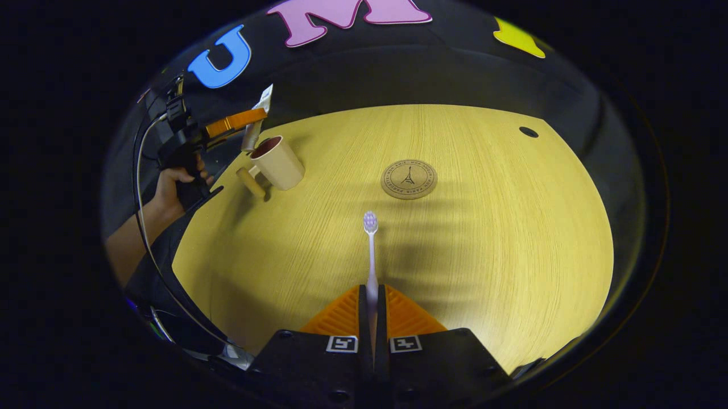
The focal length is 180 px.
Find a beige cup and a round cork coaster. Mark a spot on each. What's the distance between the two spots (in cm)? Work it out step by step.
Beige cup: pixel (274, 159), depth ~ 29.1 cm
Round cork coaster: pixel (410, 175), depth ~ 29.7 cm
Difference in the image plane ~ 24.4 cm
Depth difference = 29.7 - 29.1 = 0.6 cm
Distance = sqrt(difference in the image plane**2 + depth difference**2) = sqrt(24.4**2 + 0.6**2) = 24.4 cm
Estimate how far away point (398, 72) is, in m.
0.34
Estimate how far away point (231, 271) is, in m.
0.26
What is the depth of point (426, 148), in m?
0.33
